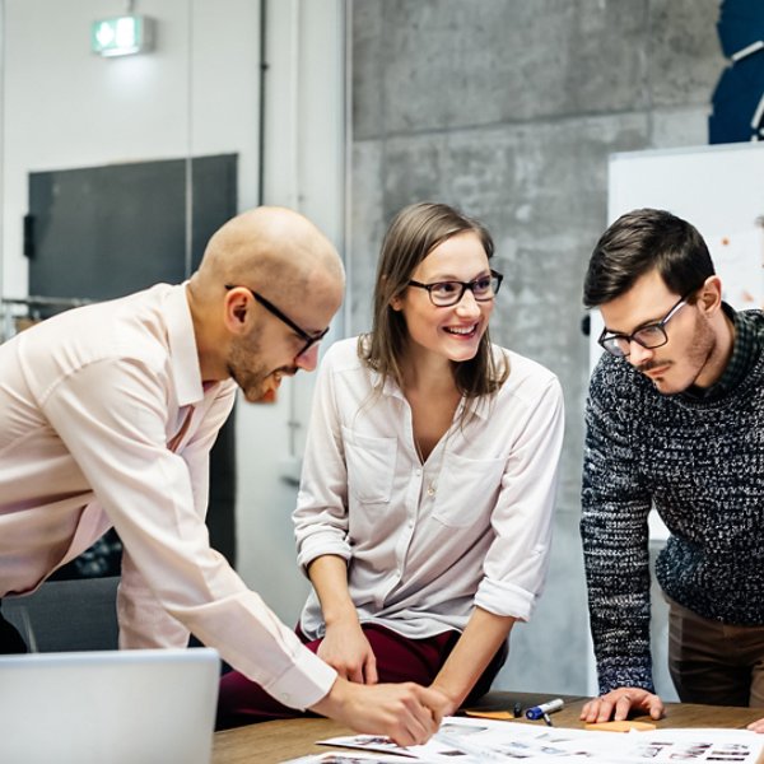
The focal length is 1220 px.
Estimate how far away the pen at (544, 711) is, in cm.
213.9
